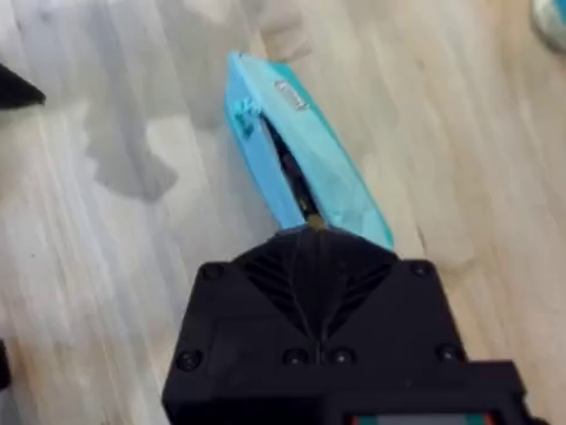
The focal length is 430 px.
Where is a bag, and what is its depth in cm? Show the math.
Location: (321, 165)
Endpoints: (255, 183), (336, 137)
Apparent size = sqrt((336 - 255)**2 + (183 - 137)**2) = 93 px
Actual size ~ 8.3 cm
Depth = focal length * actual size / apparent size = 430 * 8.3 / 93 = 38.4 cm
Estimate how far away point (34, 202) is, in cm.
41.4
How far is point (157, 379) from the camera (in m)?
0.40
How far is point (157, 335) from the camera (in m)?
0.41
